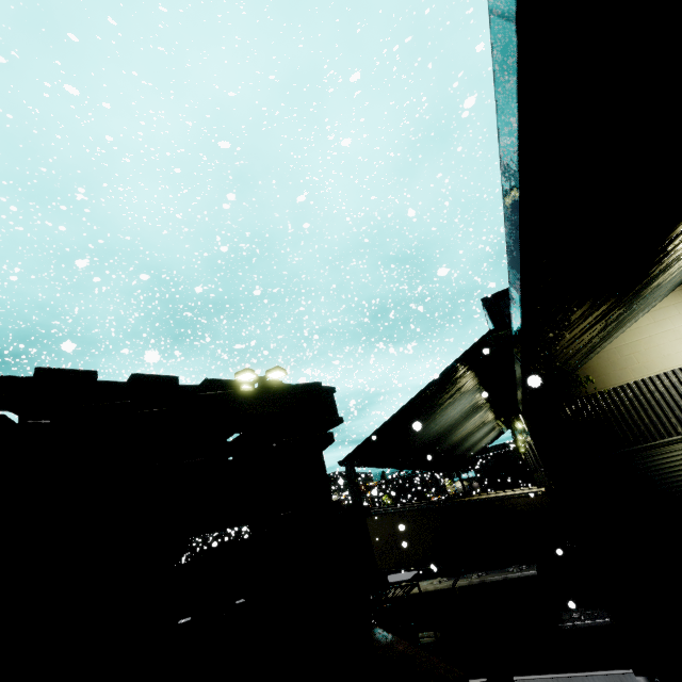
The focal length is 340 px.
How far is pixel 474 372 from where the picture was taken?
495 inches

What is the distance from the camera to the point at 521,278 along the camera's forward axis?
3.18 m

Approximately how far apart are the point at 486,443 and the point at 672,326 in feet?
73.0

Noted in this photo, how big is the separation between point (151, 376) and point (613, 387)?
1120 cm

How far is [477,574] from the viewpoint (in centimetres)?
857

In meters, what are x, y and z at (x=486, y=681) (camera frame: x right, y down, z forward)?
(3.23, 7.55, 7.56)

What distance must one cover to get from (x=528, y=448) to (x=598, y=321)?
47.1ft

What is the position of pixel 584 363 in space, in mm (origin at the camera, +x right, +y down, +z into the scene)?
(6705, 631, 9391)

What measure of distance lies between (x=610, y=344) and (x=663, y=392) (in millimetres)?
1618

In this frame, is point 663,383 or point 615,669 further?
point 663,383

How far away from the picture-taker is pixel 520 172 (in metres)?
2.06

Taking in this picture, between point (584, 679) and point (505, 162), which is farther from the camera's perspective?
point (584, 679)

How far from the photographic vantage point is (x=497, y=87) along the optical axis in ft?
5.70

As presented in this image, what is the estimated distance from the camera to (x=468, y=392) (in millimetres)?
14055

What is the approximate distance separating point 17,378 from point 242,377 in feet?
44.2

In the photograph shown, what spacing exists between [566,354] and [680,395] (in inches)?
173

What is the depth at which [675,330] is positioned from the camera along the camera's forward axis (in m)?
8.91

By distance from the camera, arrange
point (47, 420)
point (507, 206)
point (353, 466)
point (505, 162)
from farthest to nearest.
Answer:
point (353, 466) → point (507, 206) → point (505, 162) → point (47, 420)

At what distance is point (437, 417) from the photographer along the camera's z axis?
14016 millimetres

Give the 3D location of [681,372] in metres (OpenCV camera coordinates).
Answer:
(8.57, 0.79, 8.59)

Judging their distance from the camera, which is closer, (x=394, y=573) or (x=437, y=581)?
(x=437, y=581)

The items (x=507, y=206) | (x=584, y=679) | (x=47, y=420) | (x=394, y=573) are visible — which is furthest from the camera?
(x=394, y=573)

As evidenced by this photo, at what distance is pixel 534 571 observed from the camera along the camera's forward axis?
7859 mm
